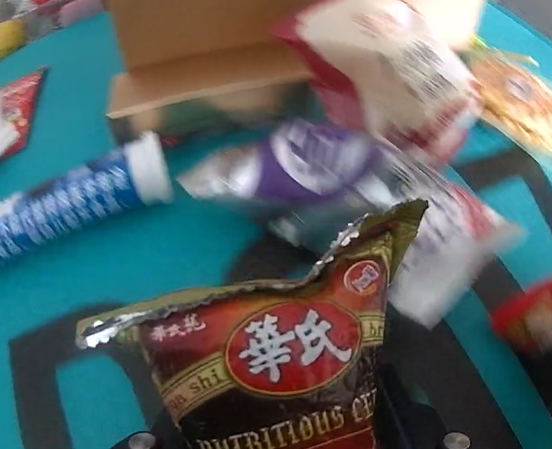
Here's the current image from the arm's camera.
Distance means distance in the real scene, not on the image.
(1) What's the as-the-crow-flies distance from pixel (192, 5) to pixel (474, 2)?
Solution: 179 mm
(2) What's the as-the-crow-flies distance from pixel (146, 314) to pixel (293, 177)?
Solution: 76 mm
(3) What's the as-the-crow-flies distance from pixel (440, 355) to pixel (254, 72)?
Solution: 152 mm
